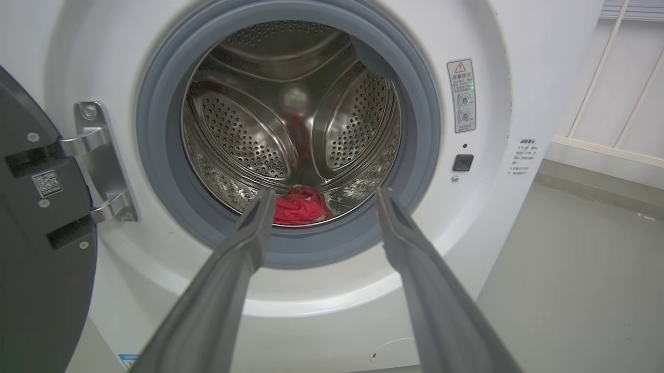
Q1. Compare the depth of the point at (401,43) and the point at (348,227). Which is farther?
A1. Checking the point at (401,43) against the point at (348,227), the farther from the camera turns out to be the point at (348,227).

Q2. Okay, how far behind the point at (554,100) does the point at (344,261) sit? No need to be exact.
A2. Along the optical axis, the point at (344,261) is offset behind the point at (554,100) by 11 centimeters.

Q3. Can you tell how far the point at (287,272) is from the camera? No need to be exact.
A3. Looking through the camera, the point at (287,272) is about 38 centimeters away.

Q4. distance the point at (401,43) and the point at (554,100)
No need to be exact.
A4. The distance of the point at (401,43) from the point at (554,100) is about 19 centimeters.

Q5. Depth to the point at (269,286), please. No need to be exact.
A5. The camera sees the point at (269,286) at a depth of 39 centimeters.

Q6. Distance of the point at (393,288) from the lens? No need to be exact.
A6. The distance from the camera to the point at (393,288) comes out to 39 centimeters.

